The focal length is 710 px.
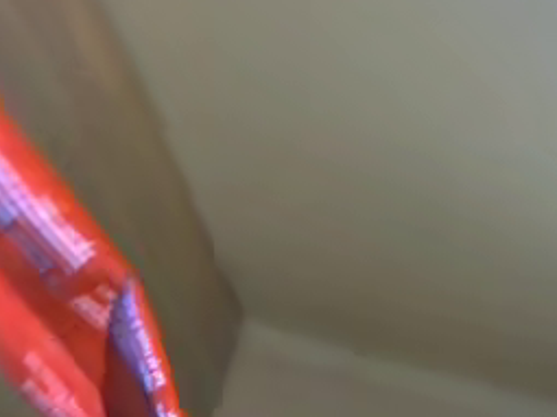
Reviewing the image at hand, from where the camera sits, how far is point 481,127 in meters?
0.367

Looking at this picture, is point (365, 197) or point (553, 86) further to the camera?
point (365, 197)

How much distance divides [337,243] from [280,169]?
96 mm

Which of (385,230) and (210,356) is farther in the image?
(210,356)

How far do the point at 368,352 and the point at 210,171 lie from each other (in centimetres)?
33.5

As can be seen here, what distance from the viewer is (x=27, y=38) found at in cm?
29.5

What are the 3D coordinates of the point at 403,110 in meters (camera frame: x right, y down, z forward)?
(0.062, -0.049, 0.370)

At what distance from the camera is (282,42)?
0.346 meters

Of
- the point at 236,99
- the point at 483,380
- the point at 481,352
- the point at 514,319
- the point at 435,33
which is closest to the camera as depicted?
the point at 435,33

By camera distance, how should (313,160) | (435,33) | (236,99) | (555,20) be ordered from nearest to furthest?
1. (555,20)
2. (435,33)
3. (236,99)
4. (313,160)

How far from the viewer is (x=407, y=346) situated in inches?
26.74

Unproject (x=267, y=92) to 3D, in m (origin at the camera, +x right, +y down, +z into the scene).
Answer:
(-0.007, -0.062, 0.385)

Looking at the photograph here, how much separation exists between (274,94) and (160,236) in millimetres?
148

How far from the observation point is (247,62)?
366 millimetres

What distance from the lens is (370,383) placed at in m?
0.734

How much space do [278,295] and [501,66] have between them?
37.3cm

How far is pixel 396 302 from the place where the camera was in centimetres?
59.5

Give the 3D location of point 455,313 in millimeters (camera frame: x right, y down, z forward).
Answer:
(140, 84, 579)

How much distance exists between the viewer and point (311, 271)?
1.924 feet

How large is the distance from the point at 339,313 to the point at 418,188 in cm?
24.7

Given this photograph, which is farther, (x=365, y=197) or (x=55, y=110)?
(x=365, y=197)

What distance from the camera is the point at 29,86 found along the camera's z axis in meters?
0.303

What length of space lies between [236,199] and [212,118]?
98mm
